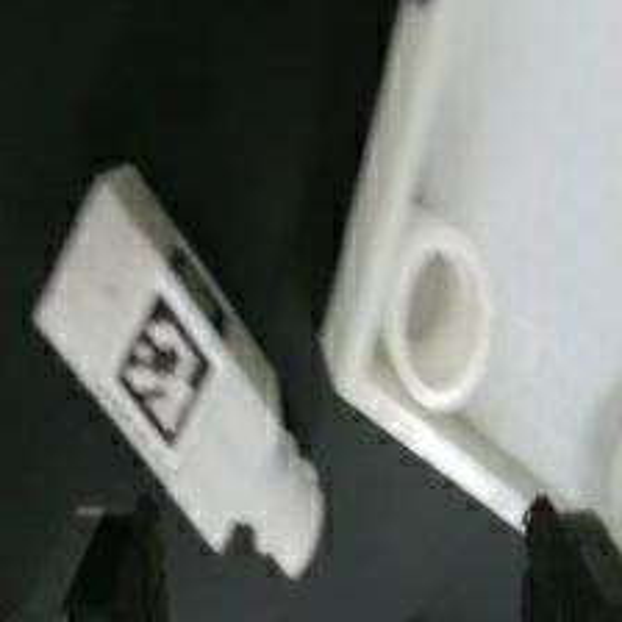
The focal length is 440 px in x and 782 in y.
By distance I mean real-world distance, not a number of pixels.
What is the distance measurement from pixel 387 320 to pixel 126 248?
0.077m

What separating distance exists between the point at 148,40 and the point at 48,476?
93mm

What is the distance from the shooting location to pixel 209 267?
0.504 feet

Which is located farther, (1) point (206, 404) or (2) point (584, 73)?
(2) point (584, 73)

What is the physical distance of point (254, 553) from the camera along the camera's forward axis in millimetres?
171

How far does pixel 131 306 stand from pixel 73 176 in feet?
0.139

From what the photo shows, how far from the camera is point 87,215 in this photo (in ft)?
0.388

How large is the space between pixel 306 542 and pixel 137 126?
0.313 ft

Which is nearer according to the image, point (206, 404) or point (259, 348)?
point (206, 404)

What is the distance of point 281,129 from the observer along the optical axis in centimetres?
15.1

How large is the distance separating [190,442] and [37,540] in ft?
0.240

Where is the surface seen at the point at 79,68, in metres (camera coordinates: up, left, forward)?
(0.043, 0.075, 0.140)

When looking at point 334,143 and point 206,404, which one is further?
point 334,143

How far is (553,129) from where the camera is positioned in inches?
6.37

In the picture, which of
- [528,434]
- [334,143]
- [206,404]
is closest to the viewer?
[206,404]

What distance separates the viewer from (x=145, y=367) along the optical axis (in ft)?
0.413

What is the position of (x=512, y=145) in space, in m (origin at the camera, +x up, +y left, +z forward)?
(0.033, -0.072, 0.161)

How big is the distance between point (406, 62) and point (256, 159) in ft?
0.173

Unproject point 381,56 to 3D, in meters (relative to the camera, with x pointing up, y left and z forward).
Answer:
(0.049, -0.023, 0.152)

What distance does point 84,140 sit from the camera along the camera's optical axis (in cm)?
14.3

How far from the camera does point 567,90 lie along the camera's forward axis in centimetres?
16.0

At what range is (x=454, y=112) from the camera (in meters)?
0.156

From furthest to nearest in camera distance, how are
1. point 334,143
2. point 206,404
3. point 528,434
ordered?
point 528,434 > point 334,143 > point 206,404
